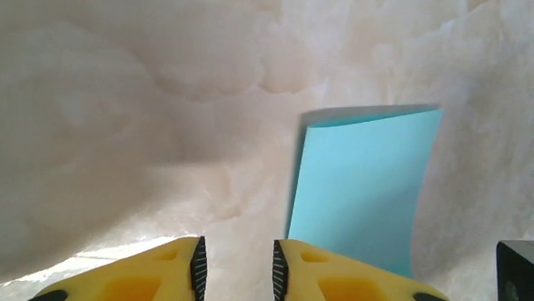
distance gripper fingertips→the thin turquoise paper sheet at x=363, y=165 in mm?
85
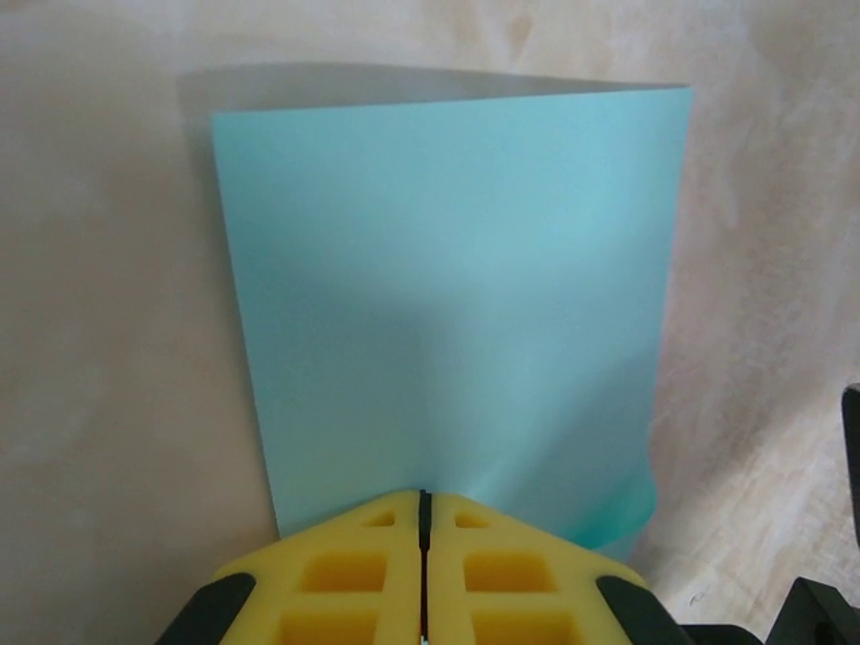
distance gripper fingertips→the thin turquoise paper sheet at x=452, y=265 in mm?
45
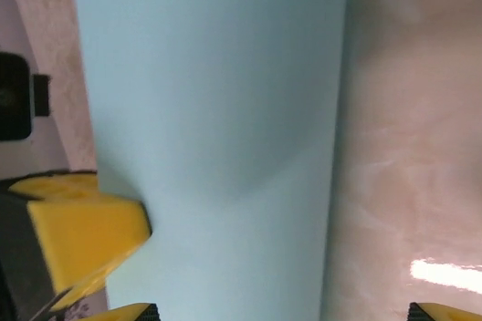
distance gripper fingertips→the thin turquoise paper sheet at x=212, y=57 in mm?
82
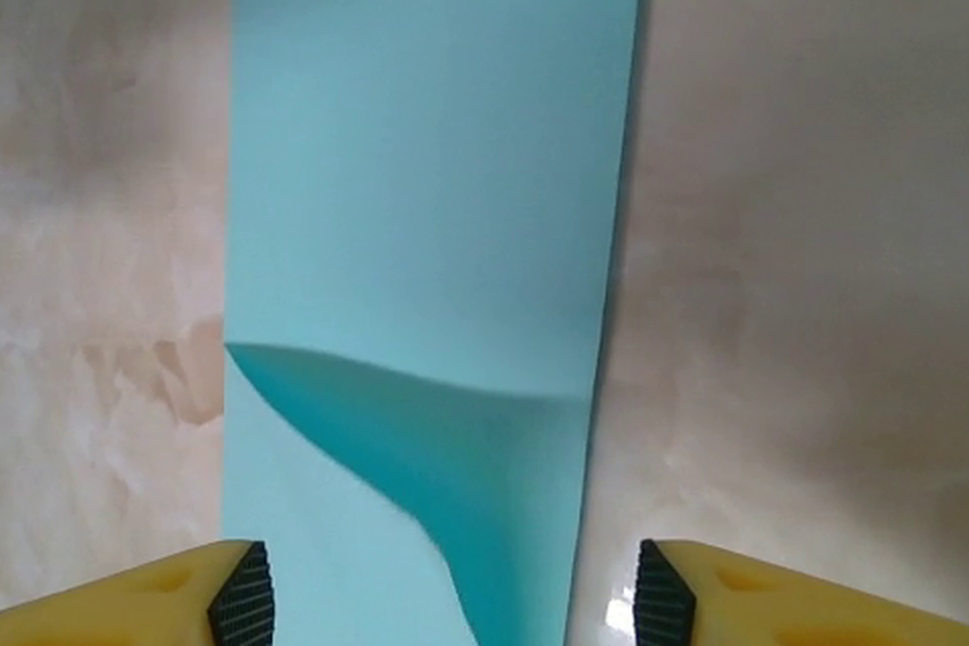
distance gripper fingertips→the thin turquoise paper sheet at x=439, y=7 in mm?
94
